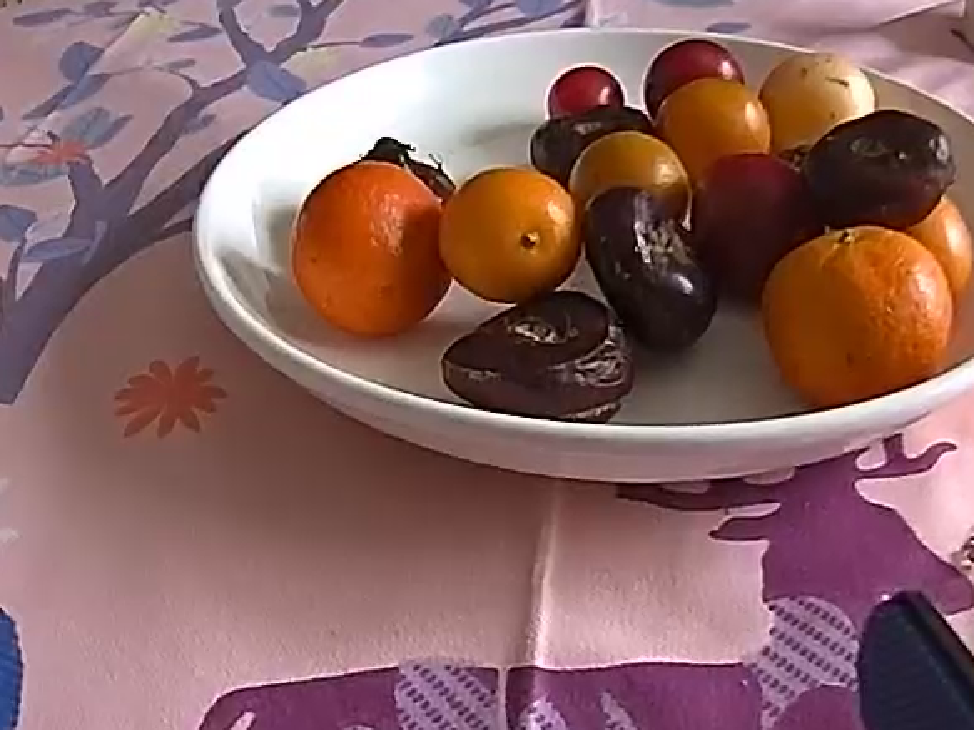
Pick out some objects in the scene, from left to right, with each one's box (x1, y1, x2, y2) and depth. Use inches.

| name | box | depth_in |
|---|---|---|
| orange fruit | [291, 160, 449, 337] | 10.4 |
| orange fruit | [439, 167, 580, 304] | 9.9 |
| dark purple fruit | [443, 291, 633, 423] | 9.2 |
| dark purple fruit | [530, 105, 653, 185] | 13.3 |
| orange fruit | [570, 130, 690, 215] | 11.5 |
| dark purple fruit | [581, 185, 718, 352] | 9.6 |
| orange fruit | [655, 77, 770, 182] | 12.7 |
| orange fruit | [758, 52, 879, 152] | 13.3 |
| orange fruit | [760, 226, 954, 408] | 8.6 |
| dark purple fruit | [804, 110, 956, 231] | 9.4 |
| orange fruit | [906, 195, 974, 302] | 9.9 |

